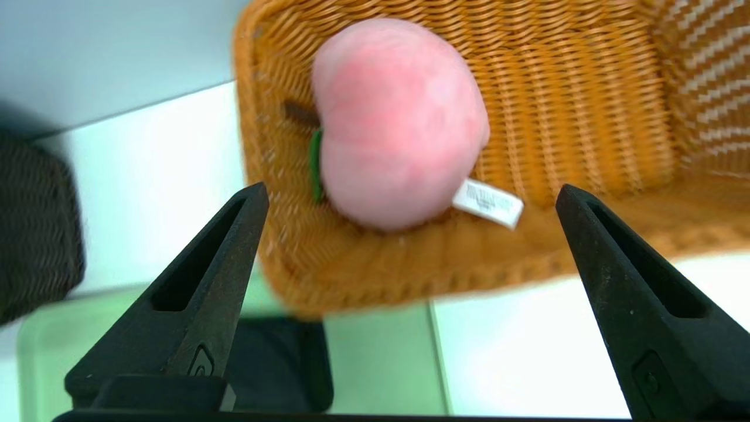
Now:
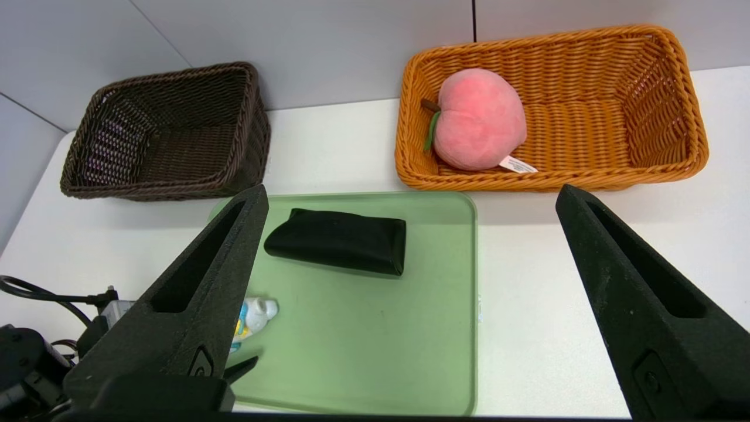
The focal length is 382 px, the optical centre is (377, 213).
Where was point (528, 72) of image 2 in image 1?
[473, 2]
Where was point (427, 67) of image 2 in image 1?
[278, 27]
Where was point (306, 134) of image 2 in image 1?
[129, 169]
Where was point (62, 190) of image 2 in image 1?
out of view
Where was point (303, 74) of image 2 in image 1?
[63, 79]
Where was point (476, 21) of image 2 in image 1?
out of view
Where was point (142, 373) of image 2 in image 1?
on the gripper
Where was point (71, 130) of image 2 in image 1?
out of view
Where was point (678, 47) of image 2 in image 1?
out of view
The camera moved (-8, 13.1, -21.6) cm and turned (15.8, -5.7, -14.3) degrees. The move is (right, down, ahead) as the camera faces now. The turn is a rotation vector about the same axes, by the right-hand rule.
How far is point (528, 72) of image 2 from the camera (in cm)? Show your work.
Match in image 1: (473, 2)
Lens distortion: small
With the camera's turn undone = (473, 2) rotated by (-15.8, 5.7, 14.3) degrees = (537, 150)
Disparity in y = 150 − 72 = 78 px
Pixels from centre = 150 − 213 = -63 px
Depth = (focal length × move down − pixels from centre × move ahead) ÷ disparity = (382 × 13.1 − (-63) × (-21.6)) ÷ 78 = (5004.2 − 1360.8) ÷ 78 = 3643.4 ÷ 78 = 46.7 cm
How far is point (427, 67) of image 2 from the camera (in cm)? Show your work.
Match in image 1: (278, 27)
Lens distortion: small
With the camera's turn undone = (278, 27) rotated by (-15.8, 5.7, 14.3) degrees = (356, 134)
Disparity in x = 356 − 427 = -71 px
Pixels from centre = 356 − 377 = -21 px
Depth = (focal length × move right − pixels from centre × move ahead) ÷ disparity = (382 × (-8) − (-21) × (-21.6)) ÷ (-71) = (-3056 − 453.6) ÷ (-71) = -3509.6 ÷ (-71) = 49.4 cm
